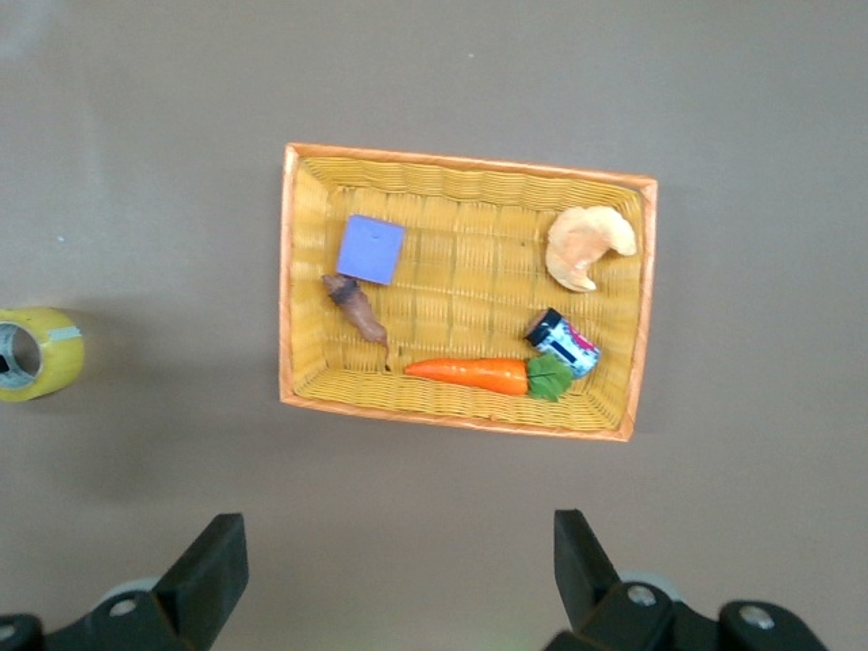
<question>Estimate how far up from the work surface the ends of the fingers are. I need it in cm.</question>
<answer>47.1 centimeters</answer>
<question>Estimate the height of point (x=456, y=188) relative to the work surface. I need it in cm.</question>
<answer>2.7 centimeters</answer>
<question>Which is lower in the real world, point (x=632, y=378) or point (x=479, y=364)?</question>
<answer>point (x=479, y=364)</answer>
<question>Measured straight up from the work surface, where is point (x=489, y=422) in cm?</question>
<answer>5.8 centimeters</answer>
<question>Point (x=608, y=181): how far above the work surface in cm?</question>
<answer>6.2 centimeters</answer>
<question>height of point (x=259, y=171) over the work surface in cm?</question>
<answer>0.0 centimeters</answer>
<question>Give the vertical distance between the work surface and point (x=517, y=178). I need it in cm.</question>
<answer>5.6 centimeters</answer>
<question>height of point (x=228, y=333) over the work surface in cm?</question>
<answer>0.0 centimeters</answer>
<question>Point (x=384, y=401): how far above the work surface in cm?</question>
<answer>5.0 centimeters</answer>
